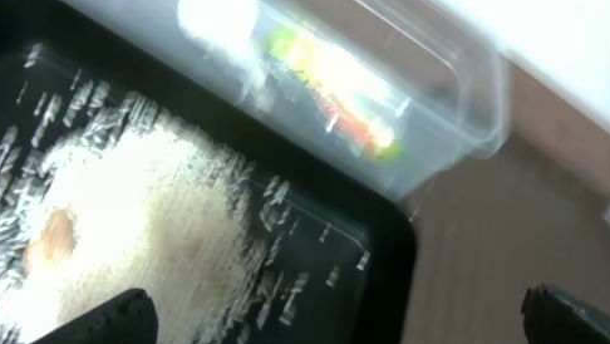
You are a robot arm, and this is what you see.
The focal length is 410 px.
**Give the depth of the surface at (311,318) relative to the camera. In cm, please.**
Roughly 23.7 centimeters from the viewpoint.

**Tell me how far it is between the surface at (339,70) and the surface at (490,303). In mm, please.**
I'd say 214 millimeters.

